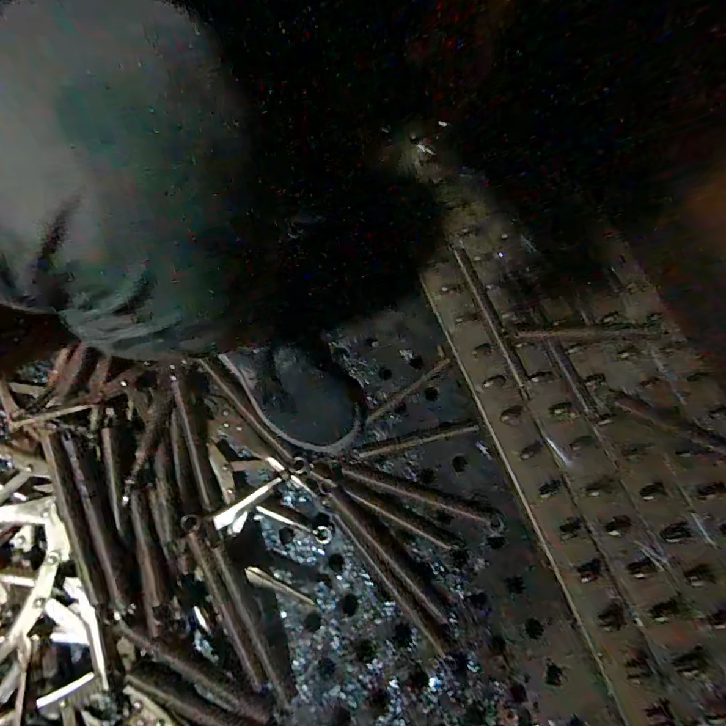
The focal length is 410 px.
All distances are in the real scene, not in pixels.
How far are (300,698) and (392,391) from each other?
377mm

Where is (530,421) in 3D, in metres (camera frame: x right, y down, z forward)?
(0.196, 0.069, 0.492)

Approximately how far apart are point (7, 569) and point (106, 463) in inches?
5.97

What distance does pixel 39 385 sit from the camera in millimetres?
558

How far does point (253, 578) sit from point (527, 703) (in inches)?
13.45

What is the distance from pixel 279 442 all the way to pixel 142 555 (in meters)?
0.192

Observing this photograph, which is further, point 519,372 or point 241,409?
point 241,409

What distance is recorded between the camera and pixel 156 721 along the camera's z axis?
46.1 centimetres

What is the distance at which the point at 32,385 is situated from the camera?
0.555m

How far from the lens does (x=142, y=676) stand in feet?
1.519

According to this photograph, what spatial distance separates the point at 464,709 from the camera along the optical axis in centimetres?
50.4

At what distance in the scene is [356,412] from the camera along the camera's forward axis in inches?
23.13

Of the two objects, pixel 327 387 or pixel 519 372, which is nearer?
pixel 519 372

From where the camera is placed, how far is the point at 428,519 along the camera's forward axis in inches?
21.47

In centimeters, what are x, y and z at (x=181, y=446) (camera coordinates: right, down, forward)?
(-23.2, 10.8, 53.3)

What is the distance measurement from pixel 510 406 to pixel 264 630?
0.402 metres

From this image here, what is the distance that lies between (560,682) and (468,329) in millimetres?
411

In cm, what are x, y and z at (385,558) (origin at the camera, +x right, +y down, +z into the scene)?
(2.8, 24.2, 52.8)

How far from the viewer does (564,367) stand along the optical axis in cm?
48.5

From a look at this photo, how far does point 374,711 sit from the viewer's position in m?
0.508
